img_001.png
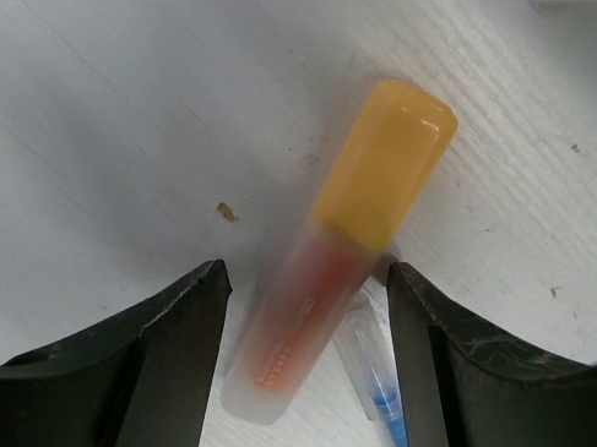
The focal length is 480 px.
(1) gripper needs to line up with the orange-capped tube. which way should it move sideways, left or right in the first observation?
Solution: right
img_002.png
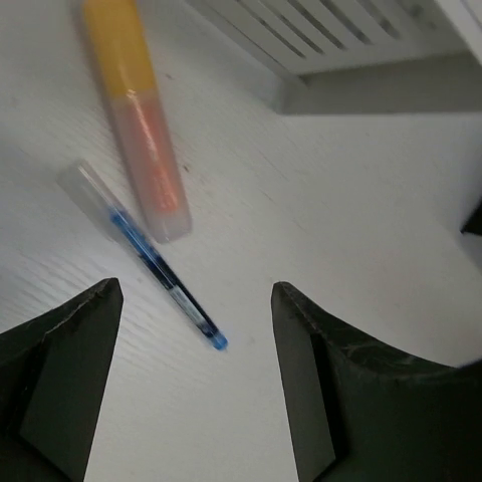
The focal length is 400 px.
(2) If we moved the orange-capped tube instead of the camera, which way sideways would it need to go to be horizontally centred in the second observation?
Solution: right
